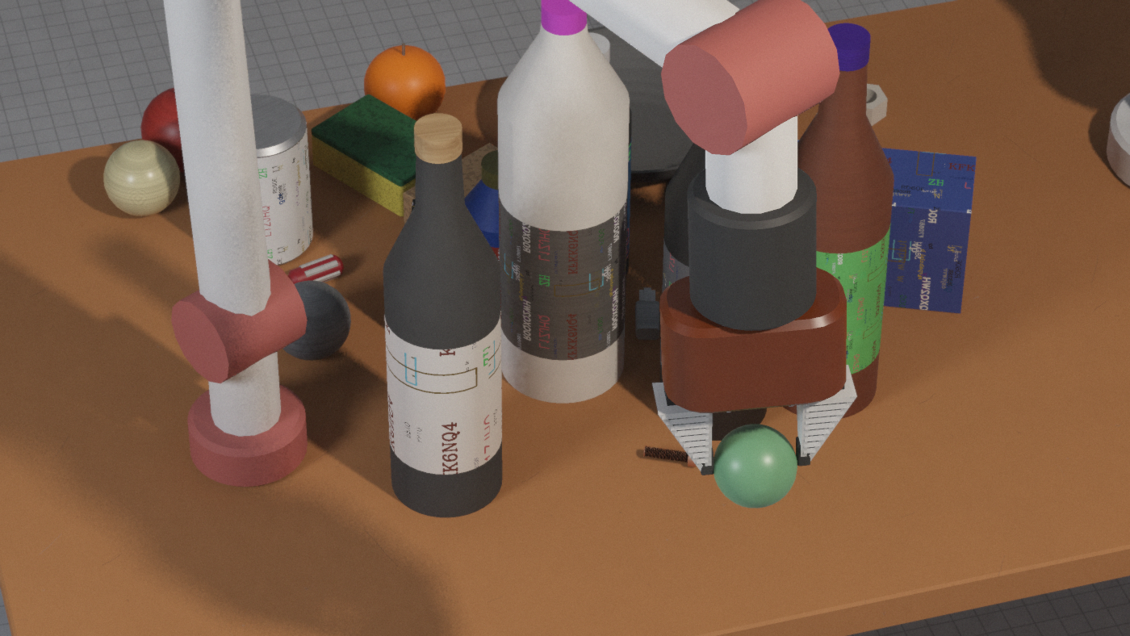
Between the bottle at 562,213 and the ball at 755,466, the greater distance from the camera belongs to the bottle.
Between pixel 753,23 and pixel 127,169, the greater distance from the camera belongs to pixel 127,169.
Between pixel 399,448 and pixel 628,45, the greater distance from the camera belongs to pixel 628,45.
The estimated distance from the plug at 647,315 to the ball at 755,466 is 0.59 m.
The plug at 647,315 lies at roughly 2.41 m from the camera.
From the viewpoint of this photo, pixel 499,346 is 2.20 m away.
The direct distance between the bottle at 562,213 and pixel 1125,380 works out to 0.43 m.
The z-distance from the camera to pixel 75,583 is 2.21 m.
